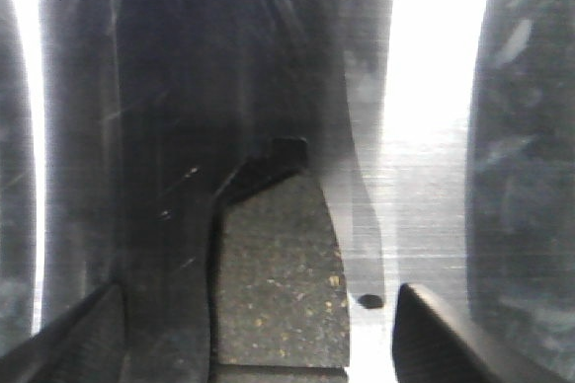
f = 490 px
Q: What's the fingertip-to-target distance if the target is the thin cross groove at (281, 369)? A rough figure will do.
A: Distance from the claw tips to the thin cross groove at (281, 369) is estimated at 0.02 metres.
